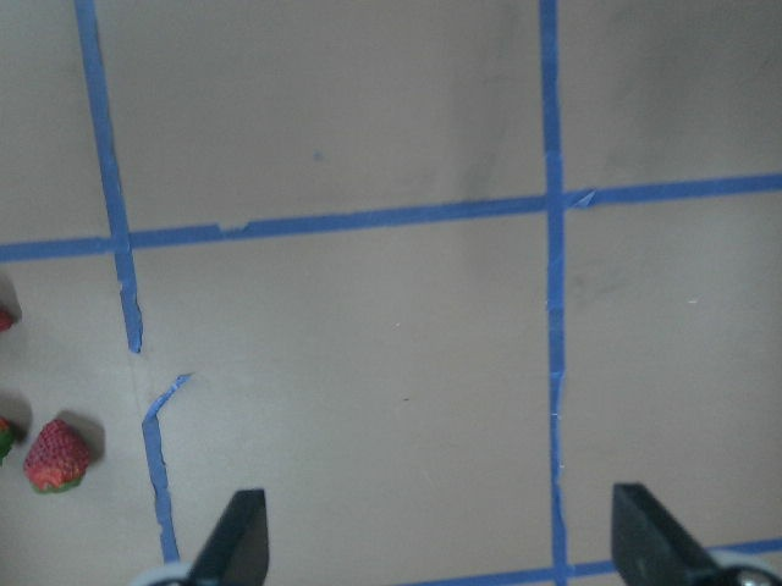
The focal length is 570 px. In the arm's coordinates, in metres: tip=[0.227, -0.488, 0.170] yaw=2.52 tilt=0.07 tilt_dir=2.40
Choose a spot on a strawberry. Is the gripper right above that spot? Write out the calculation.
Strawberry: at (58, 458)
Where the gripper would land: (396, 360)
Offset right in the image: about -0.186 m
Offset up in the image: about -0.042 m
Image right, in the arm's axes = (cos(yaw), sin(yaw)) = (cos(2.52), sin(2.52)) = (-0.813, 0.582)
Image up, in the arm's axes = (-sin(yaw), cos(yaw)) = (-0.582, -0.813)
Move = offset right * image right + offset up * image up = -0.186 * (-0.813, 0.582) + (-0.042) * (-0.582, -0.813) = (0.176, -0.074) m
Goal = tip + move = (0.227, -0.488) + (0.176, -0.074) = (0.403, -0.562) m
Length of the move = sqrt(0.176^2 + (-0.074)^2) = 0.191 m
Lined up (within 0.02 m)? 0.191 >= 0.02, so no
